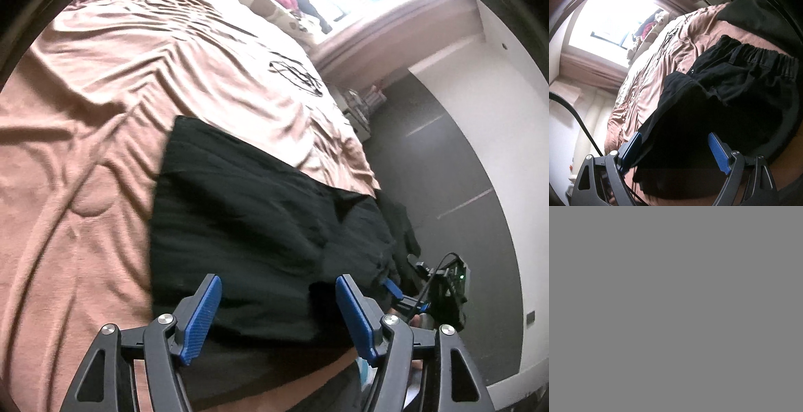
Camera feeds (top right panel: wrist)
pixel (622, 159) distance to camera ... 6.5 cm
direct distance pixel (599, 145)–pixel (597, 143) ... 4.4 cm
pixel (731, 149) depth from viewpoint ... 7.5 cm
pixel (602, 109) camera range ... 137.8 cm
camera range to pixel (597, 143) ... 99.9 cm
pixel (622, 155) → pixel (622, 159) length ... 0.5 cm
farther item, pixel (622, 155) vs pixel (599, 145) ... Pixel (599, 145)
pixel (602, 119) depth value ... 128.1 cm
